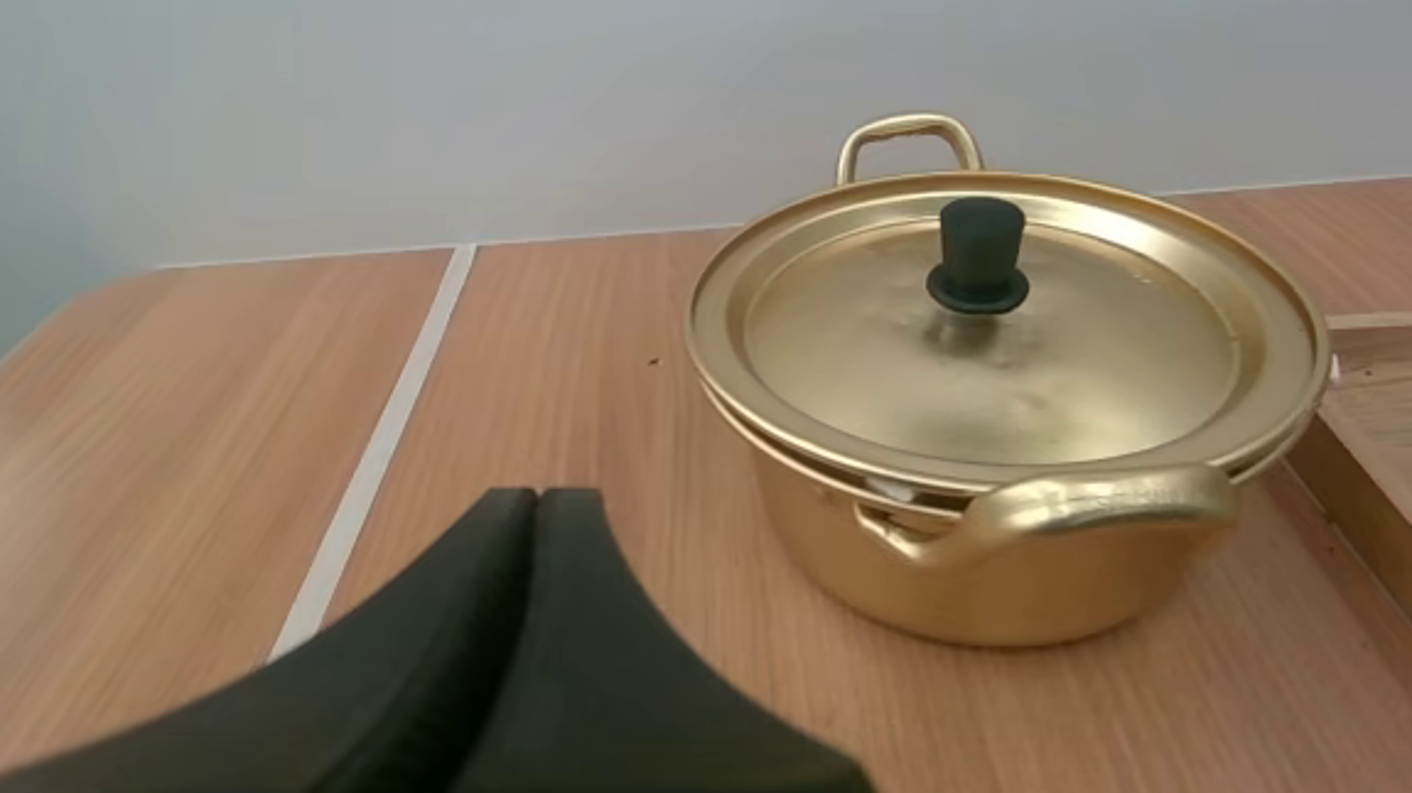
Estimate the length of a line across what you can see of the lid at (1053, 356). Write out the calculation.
Actual span: about 17.0 cm
Edge pixels: (739, 234), (1279, 444)
Apparent span = sqrt((1279 - 739)^2 + (444 - 234)^2) = 579 px
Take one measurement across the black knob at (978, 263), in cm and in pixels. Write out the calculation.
Actual span: about 3.2 cm
Edge pixels: (978, 197), (978, 313)
Apparent span = 313 - 197 = 116 px
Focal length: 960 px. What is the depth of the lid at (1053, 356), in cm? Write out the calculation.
Distance from the camera = focal length * actual span / apparent span = 960 * 17.0 / 579 = 28.2 cm
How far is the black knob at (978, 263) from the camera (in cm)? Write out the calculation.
Distance from the camera = focal length * actual span / apparent span = 960 * 3.2 / 116 = 26.5 cm
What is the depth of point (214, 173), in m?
0.500
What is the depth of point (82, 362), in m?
0.452
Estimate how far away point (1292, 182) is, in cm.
46.4
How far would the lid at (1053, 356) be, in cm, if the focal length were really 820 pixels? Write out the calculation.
Distance from the camera = focal length * actual span / apparent span = 820 * 17.0 / 579 = 24.1 cm
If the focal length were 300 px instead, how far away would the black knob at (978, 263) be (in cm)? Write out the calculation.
Distance from the camera = focal length * actual span / apparent span = 300 * 3.2 / 116 = 8.3 cm
